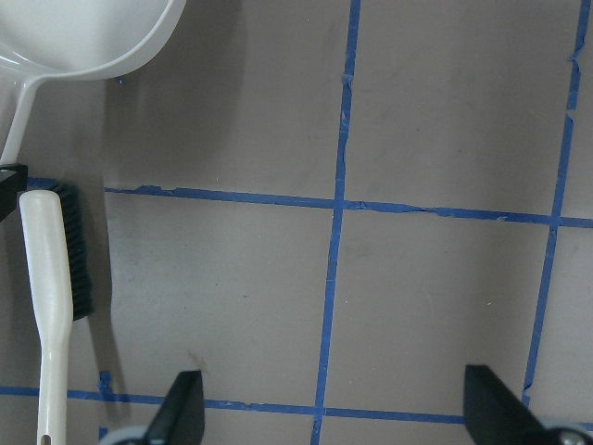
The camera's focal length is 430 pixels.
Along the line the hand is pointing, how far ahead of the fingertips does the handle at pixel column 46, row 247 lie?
250 mm.
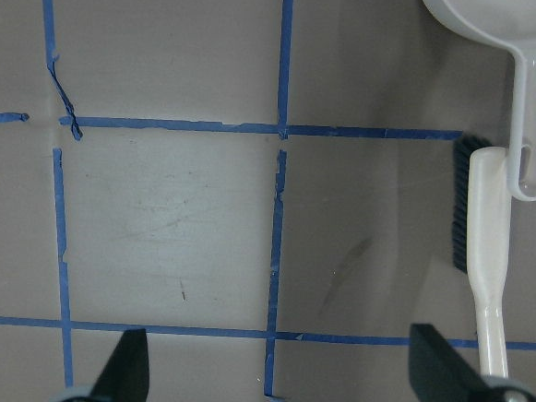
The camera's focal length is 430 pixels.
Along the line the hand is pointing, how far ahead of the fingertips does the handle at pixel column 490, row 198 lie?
244 mm.
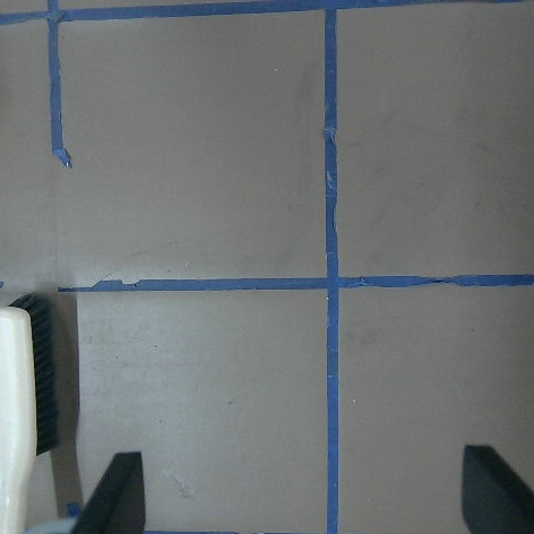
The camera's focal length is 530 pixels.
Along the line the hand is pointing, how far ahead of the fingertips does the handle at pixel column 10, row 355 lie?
267 mm.
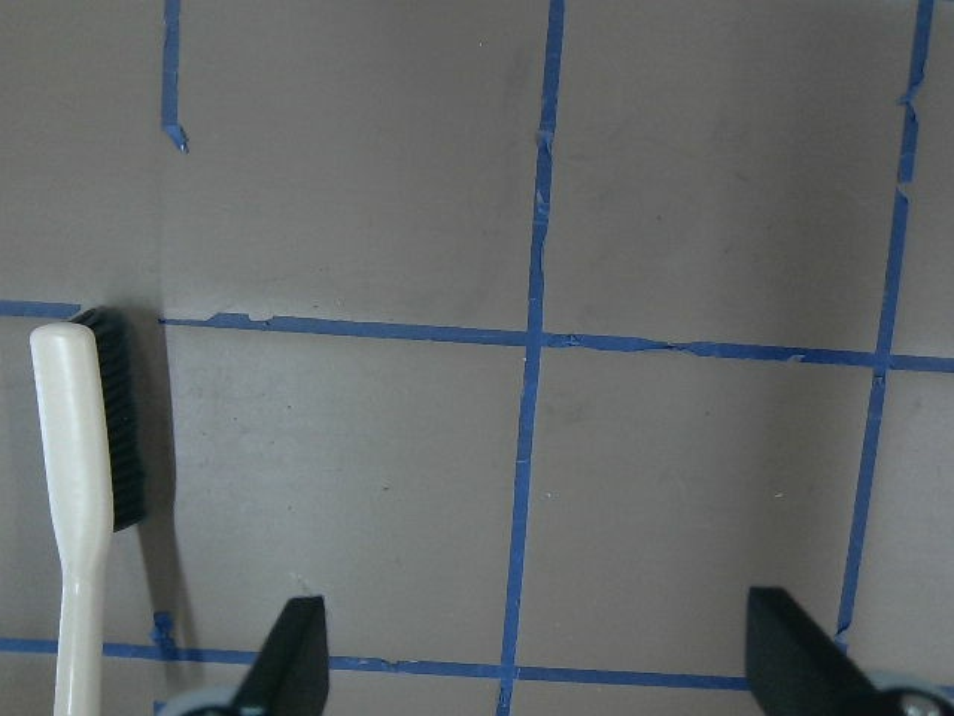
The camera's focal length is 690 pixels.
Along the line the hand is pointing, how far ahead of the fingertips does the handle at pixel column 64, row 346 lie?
250 mm.
